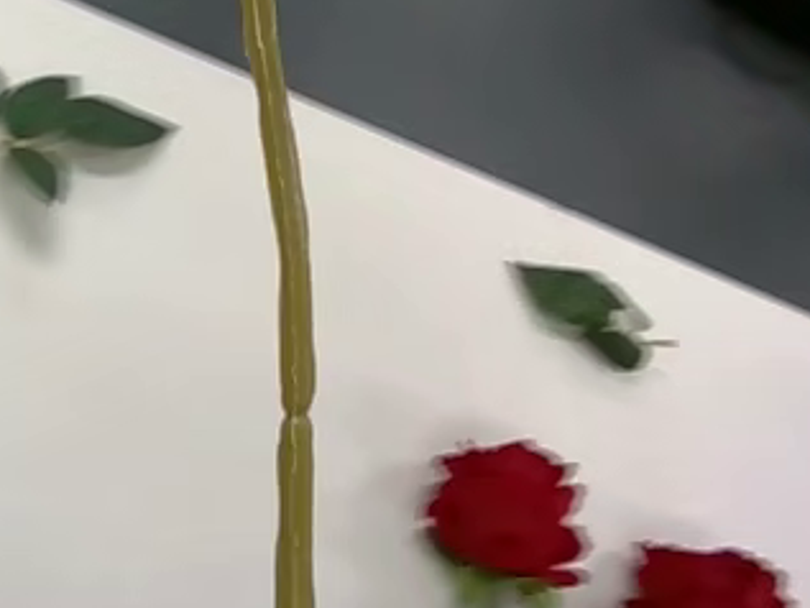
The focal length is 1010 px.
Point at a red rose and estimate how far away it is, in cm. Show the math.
Pixel: (514, 507)
Opposite edges: (431, 496), (565, 518)
Size in the image = √((565 − 431)² + (518 − 496)²) = 136 px
Real size ≈ 6.6 cm
Depth = focal length × real size ÷ size in the image = 1010 × 6.6 ÷ 136 = 49.0 cm
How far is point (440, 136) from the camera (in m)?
1.93
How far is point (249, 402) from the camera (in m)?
0.52
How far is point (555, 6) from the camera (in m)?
2.37
